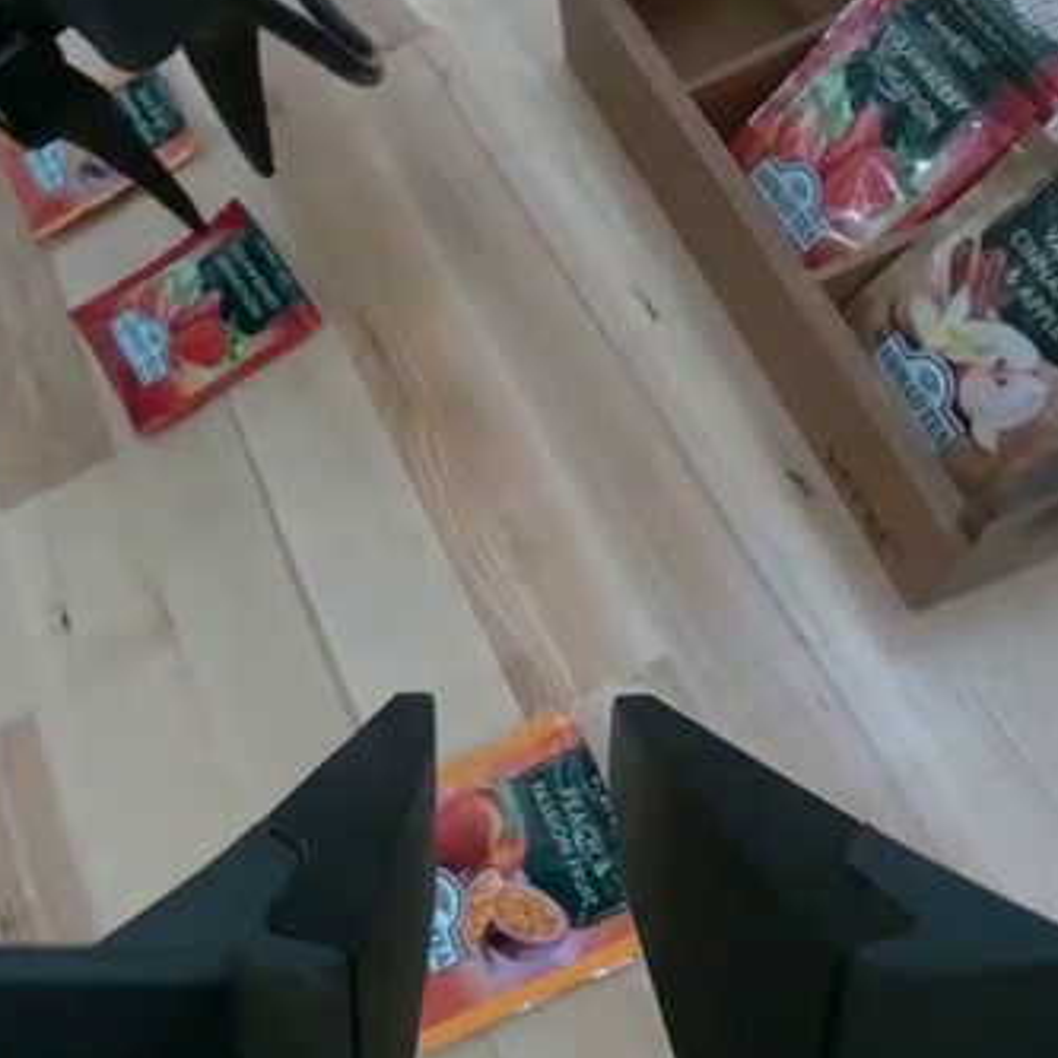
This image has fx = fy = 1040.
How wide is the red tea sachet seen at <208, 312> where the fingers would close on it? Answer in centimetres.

Just about 7.4 centimetres.

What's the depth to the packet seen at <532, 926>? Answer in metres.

It's roughly 0.267 metres from the lens.

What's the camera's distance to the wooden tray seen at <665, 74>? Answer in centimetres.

30.7 centimetres.

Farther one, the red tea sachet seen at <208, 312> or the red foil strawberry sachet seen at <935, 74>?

I think the red tea sachet.

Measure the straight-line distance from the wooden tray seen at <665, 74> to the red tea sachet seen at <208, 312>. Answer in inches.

Roughly 6.7 inches.

